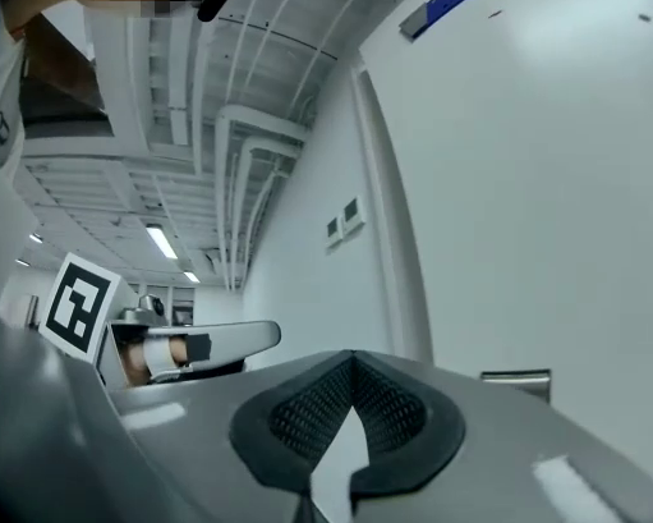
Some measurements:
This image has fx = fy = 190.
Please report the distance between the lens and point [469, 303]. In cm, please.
16.8 centimetres
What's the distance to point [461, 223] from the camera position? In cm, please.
18.0 centimetres
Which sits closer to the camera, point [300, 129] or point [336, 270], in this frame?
point [336, 270]
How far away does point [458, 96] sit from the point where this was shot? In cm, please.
17.2 centimetres
